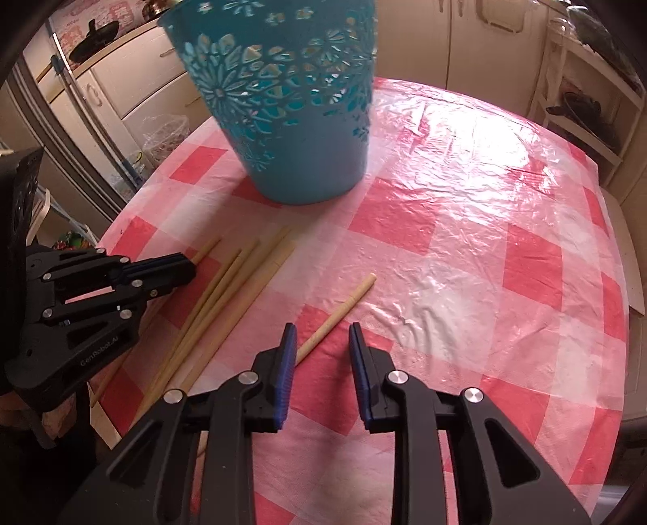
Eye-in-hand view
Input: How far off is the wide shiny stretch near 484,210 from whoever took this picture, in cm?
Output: 15.5 centimetres
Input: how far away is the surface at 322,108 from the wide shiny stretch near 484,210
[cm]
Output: 13.6 centimetres
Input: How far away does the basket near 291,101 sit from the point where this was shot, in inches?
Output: 4.0 inches
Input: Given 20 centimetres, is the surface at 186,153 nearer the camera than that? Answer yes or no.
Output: no
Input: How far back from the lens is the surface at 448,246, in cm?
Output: 14.7 centimetres
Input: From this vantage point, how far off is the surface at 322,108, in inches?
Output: 4.3 inches
